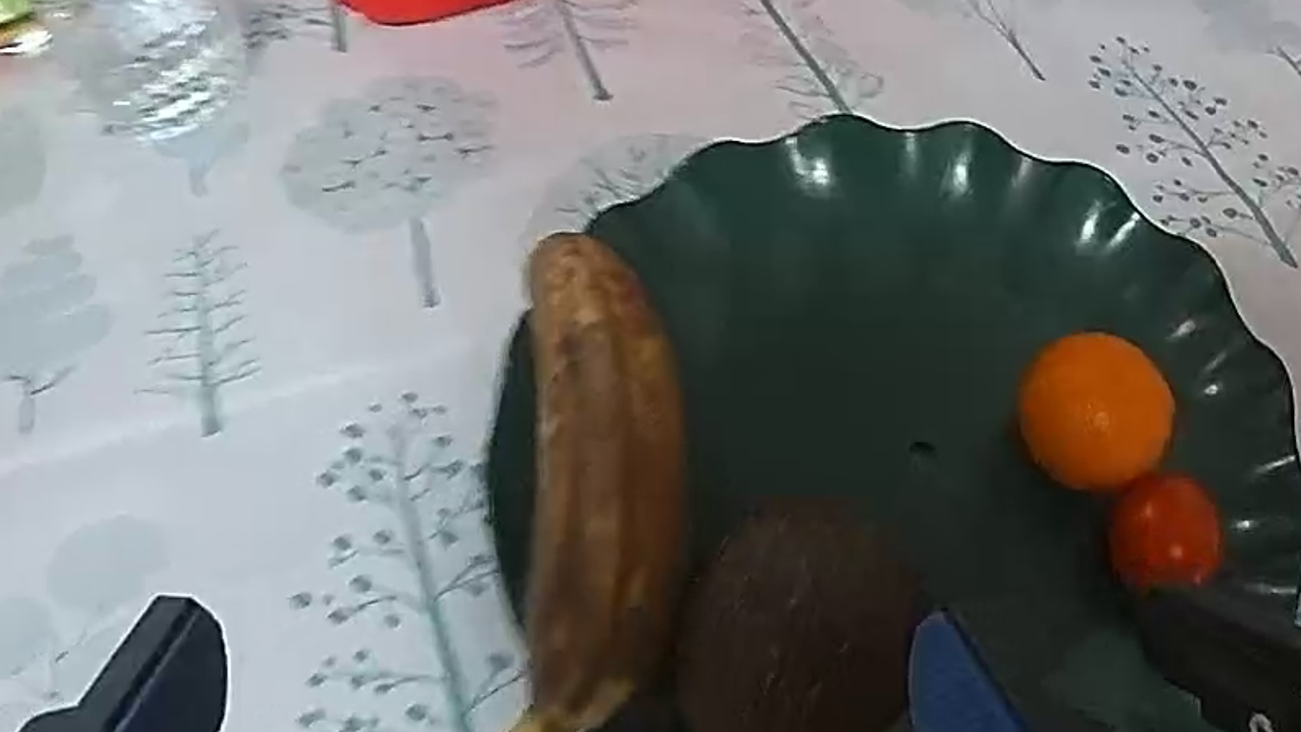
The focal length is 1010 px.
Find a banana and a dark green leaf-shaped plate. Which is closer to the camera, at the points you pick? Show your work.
Banana: at (611, 438), depth ~ 23.0 cm
Dark green leaf-shaped plate: at (856, 290), depth ~ 31.2 cm
Depths: 23.0 < 31.2
Answer: banana
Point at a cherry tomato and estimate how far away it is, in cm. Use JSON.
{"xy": [1165, 534], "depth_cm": 22.9}
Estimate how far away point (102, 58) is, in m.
0.390
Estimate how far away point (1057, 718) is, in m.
0.086
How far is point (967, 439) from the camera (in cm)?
27.8
